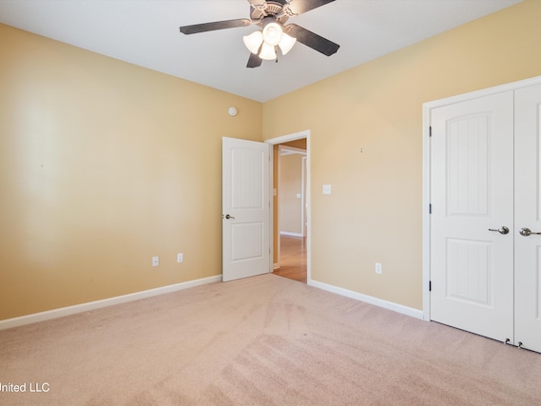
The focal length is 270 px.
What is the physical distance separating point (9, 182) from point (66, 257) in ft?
2.83

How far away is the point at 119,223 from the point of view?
311 centimetres

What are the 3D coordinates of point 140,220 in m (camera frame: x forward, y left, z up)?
(3.27, 1.58, -0.21)

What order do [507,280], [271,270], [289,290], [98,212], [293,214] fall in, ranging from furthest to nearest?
[293,214] > [271,270] > [289,290] > [98,212] > [507,280]

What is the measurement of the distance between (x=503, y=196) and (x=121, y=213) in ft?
12.4

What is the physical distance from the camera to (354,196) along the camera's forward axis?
3.28 metres

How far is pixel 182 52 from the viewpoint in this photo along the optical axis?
9.63 ft

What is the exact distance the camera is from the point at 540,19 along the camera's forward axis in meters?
2.08

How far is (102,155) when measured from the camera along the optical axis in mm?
2996

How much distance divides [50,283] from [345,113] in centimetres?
373

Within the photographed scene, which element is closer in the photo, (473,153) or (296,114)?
(473,153)

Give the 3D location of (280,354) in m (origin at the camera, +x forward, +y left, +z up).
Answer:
(2.09, -0.07, -1.17)

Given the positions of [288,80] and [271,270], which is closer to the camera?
[288,80]

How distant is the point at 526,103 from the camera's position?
84.1 inches

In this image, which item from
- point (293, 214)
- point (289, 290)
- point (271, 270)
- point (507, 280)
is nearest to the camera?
point (507, 280)

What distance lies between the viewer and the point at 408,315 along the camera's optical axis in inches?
110

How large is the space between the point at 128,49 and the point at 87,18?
1.68 feet

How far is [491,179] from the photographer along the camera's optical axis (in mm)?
2314

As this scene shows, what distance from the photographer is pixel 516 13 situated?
2.17m

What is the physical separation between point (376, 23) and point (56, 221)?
142 inches

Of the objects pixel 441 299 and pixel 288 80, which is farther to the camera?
pixel 288 80

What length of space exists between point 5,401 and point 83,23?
294 cm

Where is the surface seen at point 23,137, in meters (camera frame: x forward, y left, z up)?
(2.56, 2.34, 0.62)
